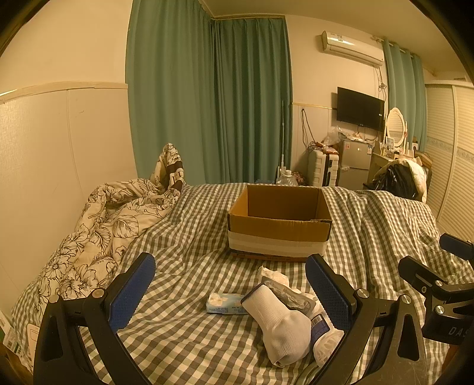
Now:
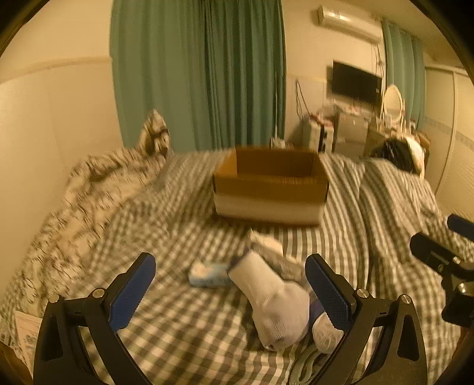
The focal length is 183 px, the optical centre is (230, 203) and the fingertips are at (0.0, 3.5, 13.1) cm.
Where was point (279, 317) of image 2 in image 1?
[285, 339]
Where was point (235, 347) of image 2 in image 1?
[248, 363]
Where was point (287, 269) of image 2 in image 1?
[293, 300]
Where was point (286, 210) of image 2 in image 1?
[293, 246]
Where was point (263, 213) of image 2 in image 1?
[272, 249]
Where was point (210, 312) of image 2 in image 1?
[226, 335]
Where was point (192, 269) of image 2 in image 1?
[208, 298]
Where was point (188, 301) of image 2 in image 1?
[206, 325]
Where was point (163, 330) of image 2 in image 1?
[188, 350]
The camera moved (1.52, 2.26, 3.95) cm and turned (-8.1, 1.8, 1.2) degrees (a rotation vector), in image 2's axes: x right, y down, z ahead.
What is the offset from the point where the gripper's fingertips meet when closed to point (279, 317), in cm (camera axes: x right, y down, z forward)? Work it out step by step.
Match in image 1: (285, 339)
Lens distortion: too large to triangulate
Depth ≈ 16.1 cm
Right of the camera ≈ 5.3 cm
Down from the camera ≈ 12.2 cm
Offset = (right, down, depth) − fingertips = (5.3, 12.2, 16.1) − (0.0, 3.5, 13.1) = (5.3, 8.7, 3.0) cm
Is that point where the fingertips would close? no
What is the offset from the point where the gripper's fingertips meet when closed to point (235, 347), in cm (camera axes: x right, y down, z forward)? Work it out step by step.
Match in image 1: (248, 363)
Lens distortion: too large to triangulate
Depth ≈ 15.1 cm
Right of the camera ≈ 0.6 cm
Down from the camera ≈ 15.5 cm
Offset = (right, down, depth) − fingertips = (0.6, 15.5, 15.1) − (0.0, 3.5, 13.1) = (0.6, 12.0, 2.0) cm
Is that point where the fingertips would close? no
